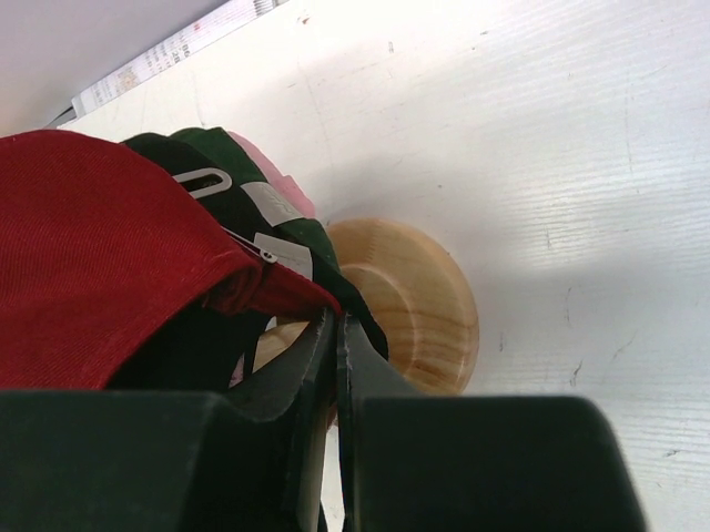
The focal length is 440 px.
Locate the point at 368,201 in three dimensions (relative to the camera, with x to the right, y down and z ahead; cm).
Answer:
(1.0, -5.2, 31.6)

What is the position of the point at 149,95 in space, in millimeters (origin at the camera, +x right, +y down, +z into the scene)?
(-210, -180, 438)

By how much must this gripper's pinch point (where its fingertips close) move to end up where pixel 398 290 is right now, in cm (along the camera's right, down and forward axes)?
(3.5, -0.5, 13.5)

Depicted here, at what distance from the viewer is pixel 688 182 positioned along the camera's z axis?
0.22 metres

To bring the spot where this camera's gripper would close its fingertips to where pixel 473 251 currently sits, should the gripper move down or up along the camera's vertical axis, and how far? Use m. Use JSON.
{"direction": "up", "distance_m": 0.031}

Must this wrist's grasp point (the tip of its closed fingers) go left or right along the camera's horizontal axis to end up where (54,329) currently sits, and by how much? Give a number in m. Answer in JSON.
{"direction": "left", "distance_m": 0.066}

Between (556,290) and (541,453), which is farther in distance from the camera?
(556,290)

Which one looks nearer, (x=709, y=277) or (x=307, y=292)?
(x=307, y=292)

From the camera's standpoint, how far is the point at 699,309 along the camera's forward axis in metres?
0.22

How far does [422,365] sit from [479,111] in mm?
164

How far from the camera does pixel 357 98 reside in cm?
31.4

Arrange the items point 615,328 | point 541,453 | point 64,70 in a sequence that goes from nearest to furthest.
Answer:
point 541,453, point 615,328, point 64,70

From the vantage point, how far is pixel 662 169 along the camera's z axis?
0.23m

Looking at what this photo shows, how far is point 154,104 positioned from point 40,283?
0.39 m

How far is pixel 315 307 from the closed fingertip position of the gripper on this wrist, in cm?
1.0

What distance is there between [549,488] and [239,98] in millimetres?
400

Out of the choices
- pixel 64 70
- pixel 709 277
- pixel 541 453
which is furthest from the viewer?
pixel 64 70

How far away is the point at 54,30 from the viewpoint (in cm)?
40.1

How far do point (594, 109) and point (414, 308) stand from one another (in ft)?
0.51

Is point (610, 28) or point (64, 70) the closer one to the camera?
point (610, 28)

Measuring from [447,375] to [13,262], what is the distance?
228mm

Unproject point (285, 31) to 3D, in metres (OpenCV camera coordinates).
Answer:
(-0.055, -0.192, 0.344)

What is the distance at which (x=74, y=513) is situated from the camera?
2.9 cm

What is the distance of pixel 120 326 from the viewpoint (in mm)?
105

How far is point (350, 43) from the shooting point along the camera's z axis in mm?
315

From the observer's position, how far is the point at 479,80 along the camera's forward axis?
26.9cm

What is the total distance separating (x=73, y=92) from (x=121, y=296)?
0.54 m
